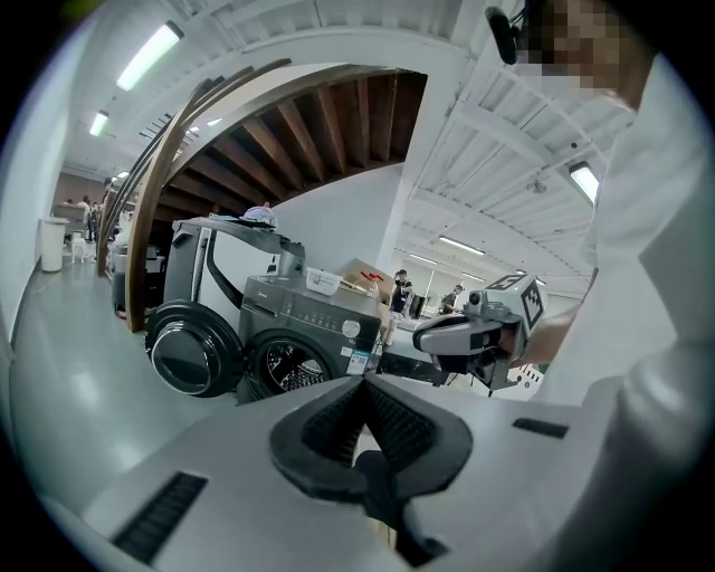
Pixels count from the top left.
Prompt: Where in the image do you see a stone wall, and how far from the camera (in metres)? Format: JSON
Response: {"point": null, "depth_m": null}

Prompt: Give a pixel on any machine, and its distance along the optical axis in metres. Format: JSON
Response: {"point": [304, 342], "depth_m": 0.63}

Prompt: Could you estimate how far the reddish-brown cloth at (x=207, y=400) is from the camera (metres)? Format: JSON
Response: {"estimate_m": null}

